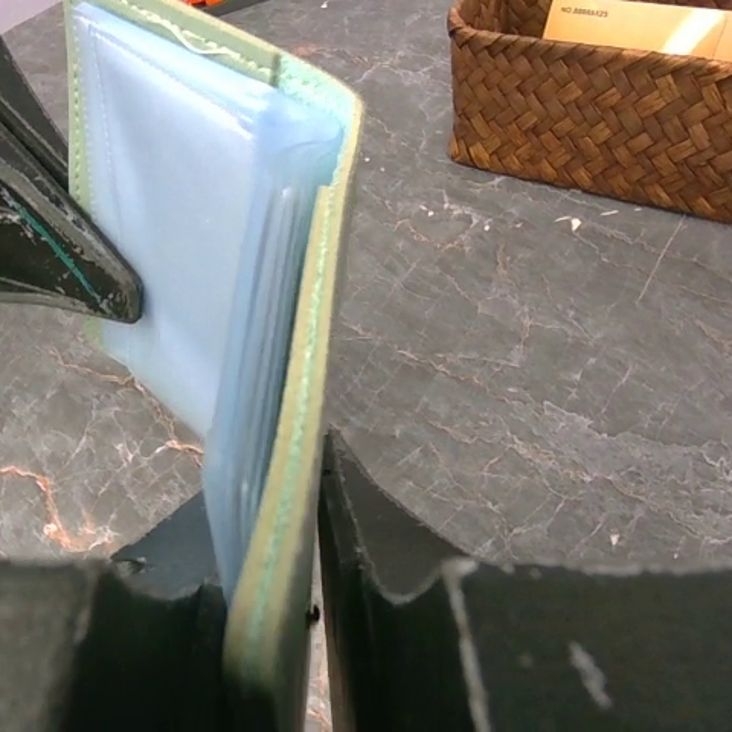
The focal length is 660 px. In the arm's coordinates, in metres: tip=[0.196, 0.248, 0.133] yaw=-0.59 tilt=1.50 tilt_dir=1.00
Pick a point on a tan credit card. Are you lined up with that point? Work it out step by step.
Tan credit card: at (687, 38)
Where the gripper would land if lowered vertically: (365, 596)
Gap right in the image ~ 0.181 m
Gap up in the image ~ 0.250 m
Image right, in the arm's axes = (cos(yaw), sin(yaw)) = (cos(-0.59), sin(-0.59)) = (0.831, -0.556)
Image up, in the arm's axes = (-sin(yaw), cos(yaw)) = (0.556, 0.831)
Move = gap right * image right + gap up * image up = 0.181 * (0.831, -0.556) + 0.250 * (0.556, 0.831) = (0.289, 0.107) m
New position = tip + move = (0.196, 0.248) + (0.289, 0.107) = (0.485, 0.355) m
Distance to move = sqrt(0.289**2 + 0.107**2) = 0.308 m
Lined up (within 0.02 m)? 0.308 >= 0.02, so no
